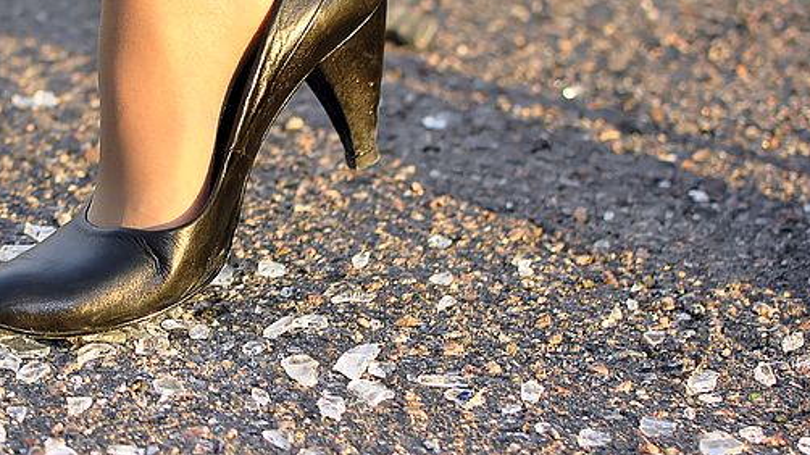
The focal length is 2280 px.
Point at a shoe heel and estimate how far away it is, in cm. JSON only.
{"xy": [354, 89], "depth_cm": 99.5}
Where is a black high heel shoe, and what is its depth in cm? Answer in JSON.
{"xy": [258, 89], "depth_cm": 94.4}
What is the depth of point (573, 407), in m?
0.91
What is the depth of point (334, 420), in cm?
89.9
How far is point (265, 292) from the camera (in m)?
0.99
